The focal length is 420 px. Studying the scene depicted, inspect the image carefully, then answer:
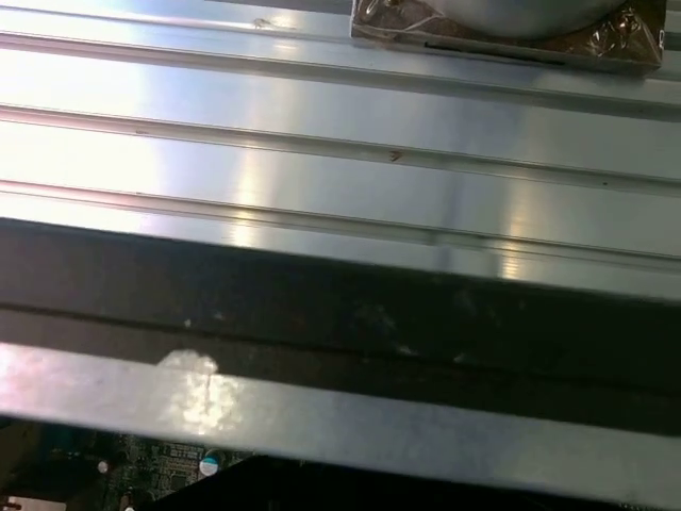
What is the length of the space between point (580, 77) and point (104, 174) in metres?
0.259

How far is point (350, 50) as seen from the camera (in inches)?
8.95

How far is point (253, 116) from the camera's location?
223 millimetres

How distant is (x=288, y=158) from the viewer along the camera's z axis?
0.225m

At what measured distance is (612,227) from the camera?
218mm

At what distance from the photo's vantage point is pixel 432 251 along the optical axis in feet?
0.730

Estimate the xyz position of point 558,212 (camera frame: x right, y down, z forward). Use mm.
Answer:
(115, -26, 220)

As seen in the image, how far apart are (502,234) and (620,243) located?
0.061 m

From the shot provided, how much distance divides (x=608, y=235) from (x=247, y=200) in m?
0.189

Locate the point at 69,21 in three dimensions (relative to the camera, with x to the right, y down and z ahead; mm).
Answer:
(-145, -129, 224)

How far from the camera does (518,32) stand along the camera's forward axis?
215 millimetres

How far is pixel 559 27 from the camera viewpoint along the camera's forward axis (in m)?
0.212

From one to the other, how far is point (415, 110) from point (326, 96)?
0.159 ft

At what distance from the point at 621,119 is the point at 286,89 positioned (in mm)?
179

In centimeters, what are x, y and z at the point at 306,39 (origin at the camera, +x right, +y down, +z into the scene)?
(-1.7, -12.1, 22.8)

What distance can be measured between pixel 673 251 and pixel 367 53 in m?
0.191

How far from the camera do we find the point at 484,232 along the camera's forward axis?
220 mm

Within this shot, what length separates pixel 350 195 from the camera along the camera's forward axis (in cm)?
22.3
